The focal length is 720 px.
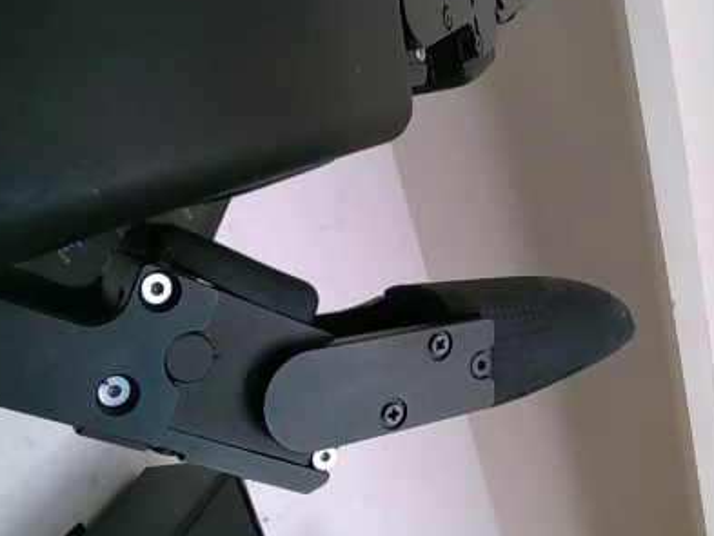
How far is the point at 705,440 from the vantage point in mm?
501

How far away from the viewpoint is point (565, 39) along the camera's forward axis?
0.412 meters

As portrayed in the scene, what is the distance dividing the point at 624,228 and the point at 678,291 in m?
0.056

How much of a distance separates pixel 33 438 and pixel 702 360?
0.427m

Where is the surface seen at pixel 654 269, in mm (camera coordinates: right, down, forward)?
(191, 1, 458)

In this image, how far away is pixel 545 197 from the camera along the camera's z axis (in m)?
0.459

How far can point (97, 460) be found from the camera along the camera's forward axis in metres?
0.219

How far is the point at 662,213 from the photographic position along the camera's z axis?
0.435 metres

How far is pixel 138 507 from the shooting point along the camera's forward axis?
210 millimetres

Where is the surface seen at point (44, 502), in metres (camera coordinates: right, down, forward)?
(-0.088, 0.066, 0.196)

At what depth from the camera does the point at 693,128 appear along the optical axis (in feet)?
1.476

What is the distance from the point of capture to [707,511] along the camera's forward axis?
53.1 centimetres

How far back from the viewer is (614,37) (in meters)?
0.402

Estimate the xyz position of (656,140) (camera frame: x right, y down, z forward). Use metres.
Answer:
(0.173, -0.073, 0.415)

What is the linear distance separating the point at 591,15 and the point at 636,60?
1.41 inches

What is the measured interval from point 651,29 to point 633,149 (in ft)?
0.227
